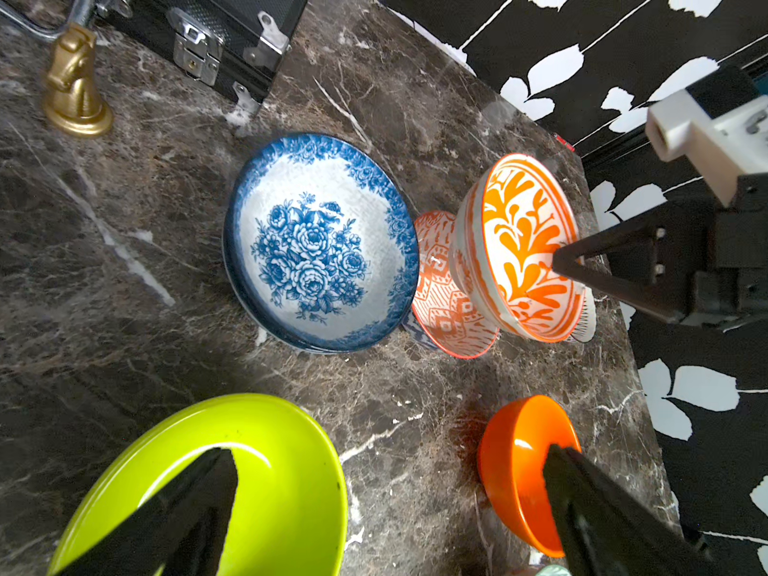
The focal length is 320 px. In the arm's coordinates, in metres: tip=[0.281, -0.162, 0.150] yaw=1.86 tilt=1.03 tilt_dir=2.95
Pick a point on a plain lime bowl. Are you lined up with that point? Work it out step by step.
Plain lime bowl: pixel (287, 524)
Where the gripper would land if it went straight down: (265, 445)
Offset right in the image ≈ 0.020 m
Offset up in the image ≈ -0.038 m
Image right, in the arm's axes = (cos(yaw), sin(yaw)) = (cos(1.86), sin(1.86)) = (-0.285, 0.958)
Image up, in the arm's axes = (-sin(yaw), cos(yaw)) = (-0.958, -0.285)
Move = offset right * image right + offset up * image up = 0.020 * (-0.285, 0.958) + (-0.038) * (-0.958, -0.285) = (0.031, 0.030) m
Target = tip + move = (0.281, -0.162) + (0.031, 0.030) = (0.312, -0.132) m
Distance to move = sqrt(0.031^2 + 0.030^2) = 0.043 m
Lined up (within 0.02 m)? 0.043 >= 0.02, so no
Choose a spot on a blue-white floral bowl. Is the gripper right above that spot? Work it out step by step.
Blue-white floral bowl: pixel (319, 238)
Where the gripper would land if it went straight down: (265, 445)
Offset right in the image ≈ 0.017 m
Offset up in the image ≈ 0.122 m
Image right, in the arm's axes = (cos(yaw), sin(yaw)) = (cos(1.86), sin(1.86)) = (-0.285, 0.958)
Image up, in the arm's axes = (-sin(yaw), cos(yaw)) = (-0.958, -0.285)
Move = offset right * image right + offset up * image up = 0.017 * (-0.285, 0.958) + 0.122 * (-0.958, -0.285) = (-0.122, -0.018) m
Target = tip + move = (0.281, -0.162) + (-0.122, -0.018) = (0.159, -0.180) m
Distance to move = sqrt((-0.122)^2 + (-0.018)^2) = 0.123 m
Lined up (within 0.02 m)? 0.123 >= 0.02, so no
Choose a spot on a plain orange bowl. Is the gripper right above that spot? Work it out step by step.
Plain orange bowl: pixel (534, 430)
Where the gripper would land if it went straight down: (265, 445)
Offset right in the image ≈ 0.250 m
Offset up in the image ≈ 0.004 m
Image right, in the arm's axes = (cos(yaw), sin(yaw)) = (cos(1.86), sin(1.86)) = (-0.285, 0.958)
Image up, in the arm's axes = (-sin(yaw), cos(yaw)) = (-0.958, -0.285)
Move = offset right * image right + offset up * image up = 0.250 * (-0.285, 0.958) + 0.004 * (-0.958, -0.285) = (-0.075, 0.238) m
Target = tip + move = (0.281, -0.162) + (-0.075, 0.238) = (0.206, 0.076) m
Distance to move = sqrt((-0.075)^2 + 0.238^2) = 0.250 m
Lined up (within 0.02 m)? 0.250 >= 0.02, so no
